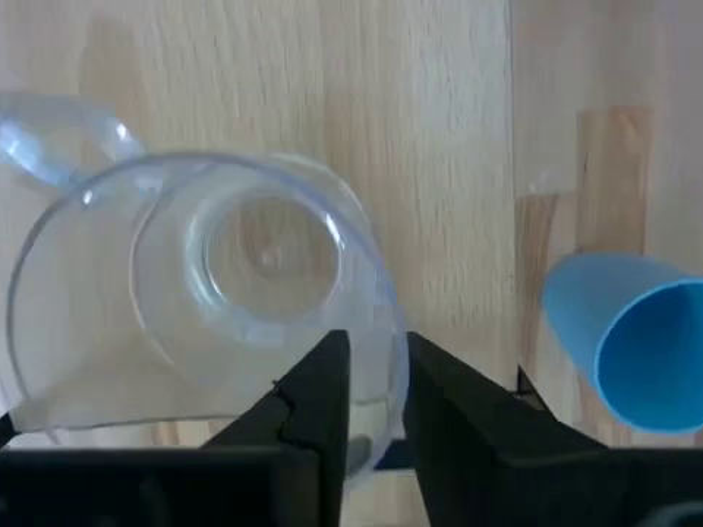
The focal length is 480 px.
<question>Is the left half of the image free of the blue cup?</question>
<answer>yes</answer>
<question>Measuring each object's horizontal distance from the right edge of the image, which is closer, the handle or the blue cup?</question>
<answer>the blue cup</answer>
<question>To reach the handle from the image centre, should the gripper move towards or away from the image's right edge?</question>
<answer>away from</answer>
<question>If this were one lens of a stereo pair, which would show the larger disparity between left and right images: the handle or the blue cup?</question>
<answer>the handle</answer>
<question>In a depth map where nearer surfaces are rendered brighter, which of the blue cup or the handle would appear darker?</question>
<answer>the blue cup</answer>
